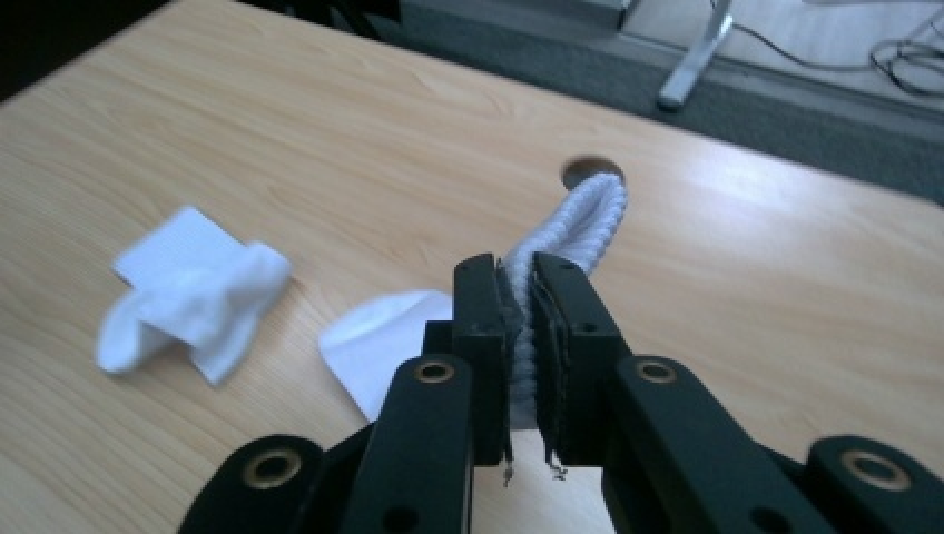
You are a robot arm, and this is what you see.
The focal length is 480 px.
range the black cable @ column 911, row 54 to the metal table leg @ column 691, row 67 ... 25.7 inches
